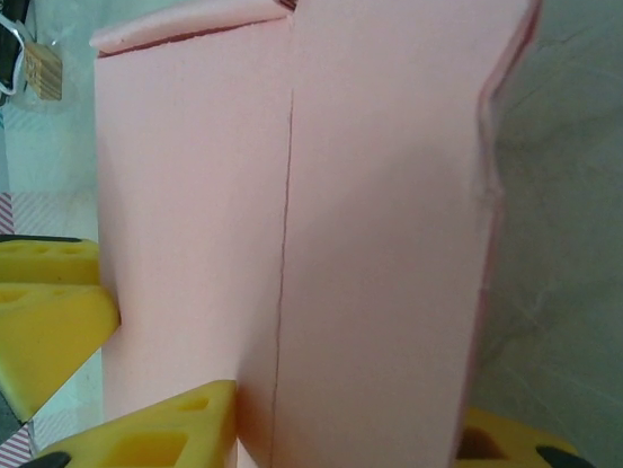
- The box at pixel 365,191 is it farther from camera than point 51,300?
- no
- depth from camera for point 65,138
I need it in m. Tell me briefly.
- Point 65,138 appears at a camera distance of 0.324 meters.
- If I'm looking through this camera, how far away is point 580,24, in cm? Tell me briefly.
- The z-distance from the camera to point 580,24 is 7.4 centimeters.
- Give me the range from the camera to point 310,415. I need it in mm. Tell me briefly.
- The distance from the camera to point 310,415 is 70 millimeters.
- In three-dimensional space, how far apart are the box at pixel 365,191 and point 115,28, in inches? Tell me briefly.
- The straight-line distance between the box at pixel 365,191 and point 115,28 is 4.1 inches.
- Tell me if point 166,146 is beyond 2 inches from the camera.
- yes
